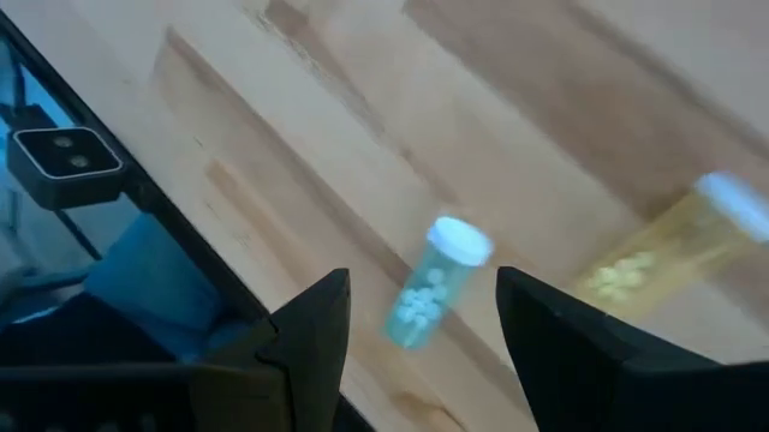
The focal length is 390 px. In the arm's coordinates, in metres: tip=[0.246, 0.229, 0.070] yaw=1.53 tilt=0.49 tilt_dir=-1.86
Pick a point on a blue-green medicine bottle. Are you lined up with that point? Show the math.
Blue-green medicine bottle: at (460, 247)
Going straight down, the gripper lands at: (492, 221)
Offset right in the picture ~ -0.010 m
Offset up in the picture ~ -0.009 m
Picture right, in the arm's axes = (cos(yaw), sin(yaw)) = (cos(1.53), sin(1.53)) = (0.041, 0.999)
Picture up, in the arm's axes = (-sin(yaw), cos(yaw)) = (-0.999, 0.041)
Move = offset right * picture right + offset up * picture up = -0.010 * (0.041, 0.999) + (-0.009) * (-0.999, 0.041) = (0.009, -0.010) m
Target = tip + move = (0.246, 0.229) + (0.009, -0.010) = (0.255, 0.219) m
Length of the move = sqrt(0.009**2 + (-0.010)**2) = 0.013 m
Lined up (within 0.02 m)? 0.013 < 0.02, so yes
